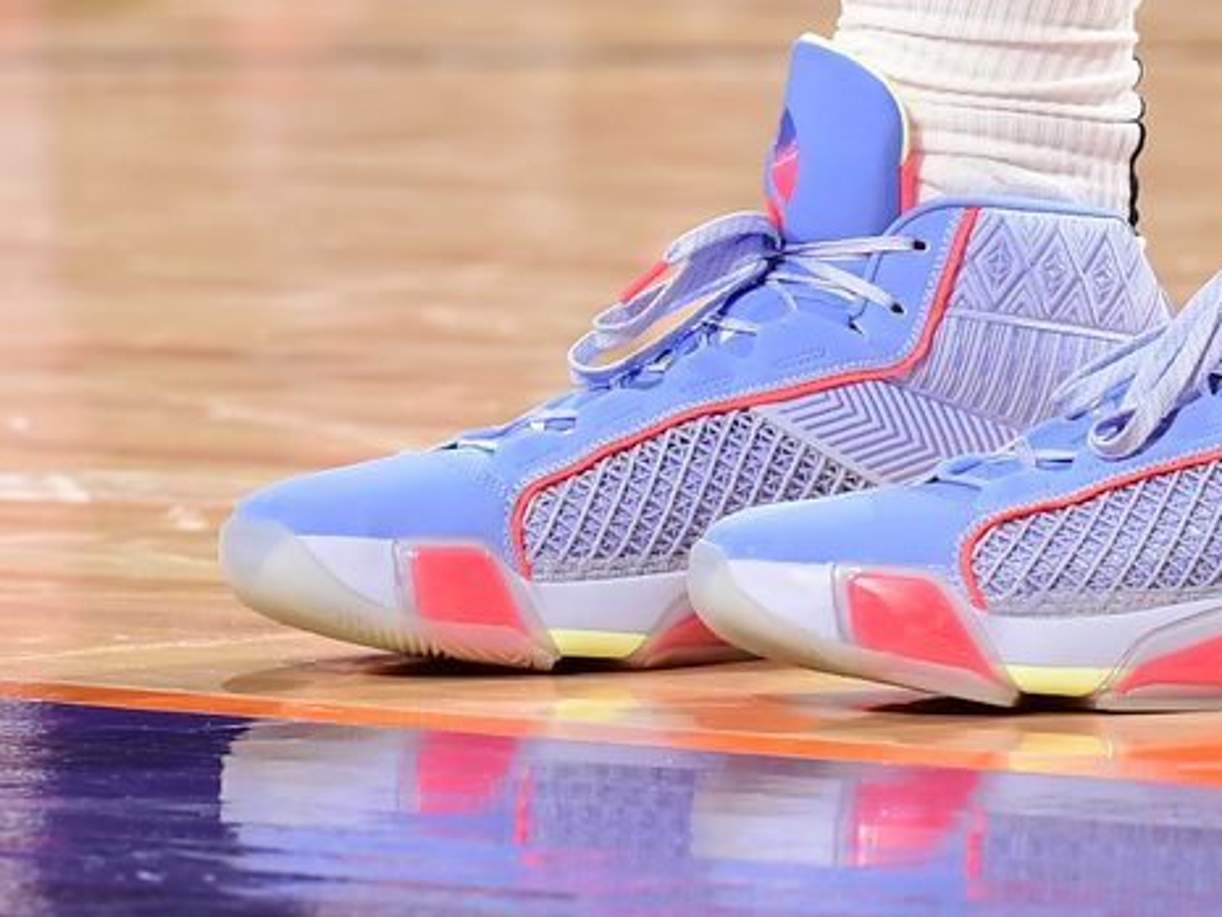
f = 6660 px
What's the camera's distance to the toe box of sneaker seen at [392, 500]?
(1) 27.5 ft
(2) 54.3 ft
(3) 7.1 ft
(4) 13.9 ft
3
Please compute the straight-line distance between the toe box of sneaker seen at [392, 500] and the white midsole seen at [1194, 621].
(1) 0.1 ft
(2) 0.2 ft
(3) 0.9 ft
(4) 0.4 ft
3
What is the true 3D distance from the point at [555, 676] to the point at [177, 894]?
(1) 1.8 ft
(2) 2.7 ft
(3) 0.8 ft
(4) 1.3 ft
4
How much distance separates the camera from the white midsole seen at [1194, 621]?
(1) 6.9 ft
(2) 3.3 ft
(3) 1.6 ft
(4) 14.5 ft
1
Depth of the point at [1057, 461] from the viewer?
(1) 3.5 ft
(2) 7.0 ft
2
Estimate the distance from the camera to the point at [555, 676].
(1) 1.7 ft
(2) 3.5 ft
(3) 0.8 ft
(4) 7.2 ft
4
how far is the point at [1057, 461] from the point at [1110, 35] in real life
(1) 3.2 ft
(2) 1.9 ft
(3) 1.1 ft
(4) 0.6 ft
4
